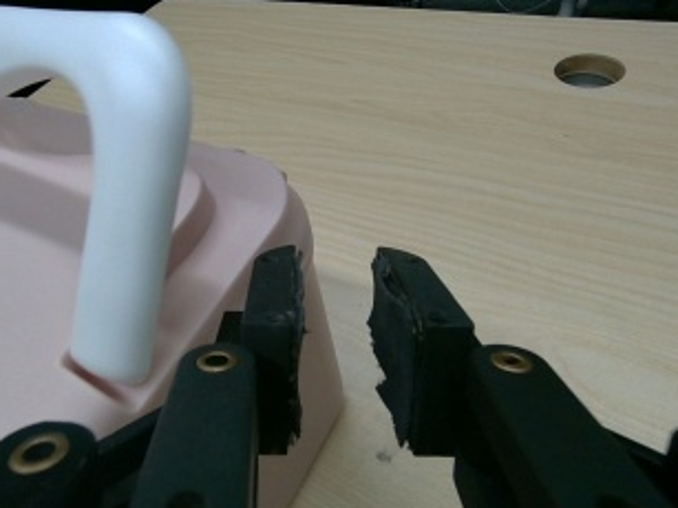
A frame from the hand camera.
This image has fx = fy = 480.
Prompt: Please report the distance between the lens and the surface at (272, 43). In centimeters, please. Roughly is fine. Reply in plain English.
Response: Roughly 51 centimetres.

Prompt: Please report the distance between the lens and the surface at (374, 241). In centimeters, please. Roughly is fine. Reply in plain English.
Response: Roughly 31 centimetres.

Prompt: Please report the distance between the lens and the surface at (197, 272). In centimeters, please. Roughly is fine. Reply in plain English.
Response: Roughly 12 centimetres.

Prompt: Please report the distance between the lens and the surface at (40, 334). In centimeters, please. Roughly is fine. Reply in plain English.
Response: Roughly 12 centimetres.

Prompt: Please report the distance between the lens and the surface at (250, 51). In centimeters, please. Roughly is fine. Reply in plain English.
Response: Roughly 50 centimetres.

Prompt: Please report the distance between the lens and the surface at (433, 71). In centimeters, please. Roughly is fine. Reply in plain English.
Response: Roughly 43 centimetres.

Prompt: Please tell me the depth of the surface at (467, 47) as seen from the camera. In centimeters, please. Roughly is fine. Reply in plain English.
Response: About 45 centimetres.

